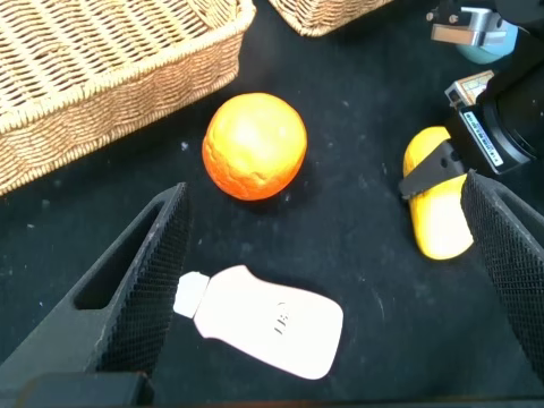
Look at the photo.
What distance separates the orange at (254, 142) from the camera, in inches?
about 9.2 inches
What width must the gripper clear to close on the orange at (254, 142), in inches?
about 2.6 inches
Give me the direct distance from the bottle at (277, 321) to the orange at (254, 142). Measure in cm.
about 11.6 centimeters
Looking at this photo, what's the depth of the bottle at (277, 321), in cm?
about 23.5 centimeters
